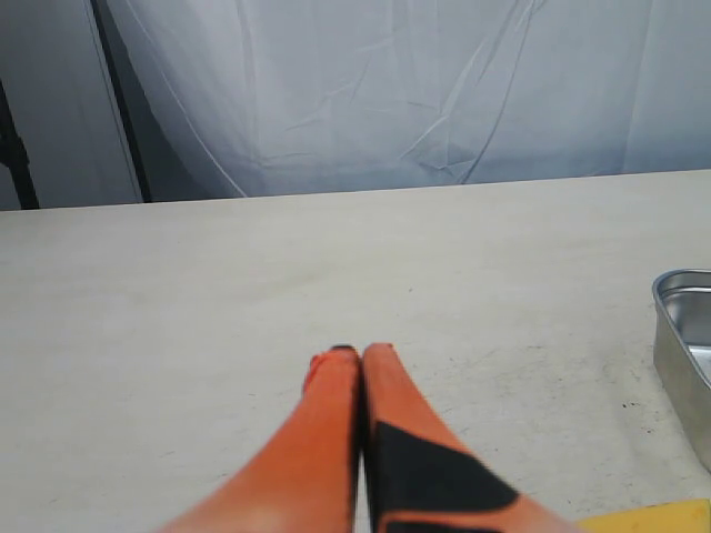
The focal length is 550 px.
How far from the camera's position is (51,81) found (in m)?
0.744

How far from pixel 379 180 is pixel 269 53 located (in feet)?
0.726

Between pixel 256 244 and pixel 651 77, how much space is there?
547 millimetres

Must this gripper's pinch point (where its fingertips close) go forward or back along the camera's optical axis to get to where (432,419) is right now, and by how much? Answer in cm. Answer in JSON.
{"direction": "back", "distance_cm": 3.4}

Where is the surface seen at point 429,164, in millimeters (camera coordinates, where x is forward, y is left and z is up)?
(762, -106, 107)

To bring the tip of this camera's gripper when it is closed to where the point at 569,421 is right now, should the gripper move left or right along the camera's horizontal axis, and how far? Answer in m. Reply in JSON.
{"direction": "right", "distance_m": 0.139}

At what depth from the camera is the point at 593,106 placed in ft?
2.388

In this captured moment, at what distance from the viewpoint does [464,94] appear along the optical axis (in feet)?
2.348

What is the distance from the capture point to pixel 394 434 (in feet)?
0.264

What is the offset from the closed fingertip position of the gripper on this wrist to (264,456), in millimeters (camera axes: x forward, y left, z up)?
(-44, 14, 2)

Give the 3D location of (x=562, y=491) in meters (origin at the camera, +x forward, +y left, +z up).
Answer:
(0.315, -0.119, -0.143)

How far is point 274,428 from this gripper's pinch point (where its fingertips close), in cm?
26.9

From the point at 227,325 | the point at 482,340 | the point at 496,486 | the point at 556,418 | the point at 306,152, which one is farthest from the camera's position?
the point at 306,152

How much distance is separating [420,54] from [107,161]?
1.554 ft

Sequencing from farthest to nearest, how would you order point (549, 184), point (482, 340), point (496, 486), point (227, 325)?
1. point (549, 184)
2. point (227, 325)
3. point (482, 340)
4. point (496, 486)

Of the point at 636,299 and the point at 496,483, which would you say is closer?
the point at 496,483

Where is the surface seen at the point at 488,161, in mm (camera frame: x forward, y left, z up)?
(763, -187, 112)

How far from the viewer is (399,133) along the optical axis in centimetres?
73.7

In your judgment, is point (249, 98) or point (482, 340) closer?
point (482, 340)

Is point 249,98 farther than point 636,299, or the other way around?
point 249,98

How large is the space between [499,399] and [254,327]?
0.206m

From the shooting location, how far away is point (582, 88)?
716 millimetres

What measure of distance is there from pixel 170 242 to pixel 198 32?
26.5cm

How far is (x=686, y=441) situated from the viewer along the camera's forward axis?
1.120 ft

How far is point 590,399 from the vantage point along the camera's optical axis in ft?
1.233

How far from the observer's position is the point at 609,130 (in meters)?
0.745

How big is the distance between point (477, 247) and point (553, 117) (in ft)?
0.916
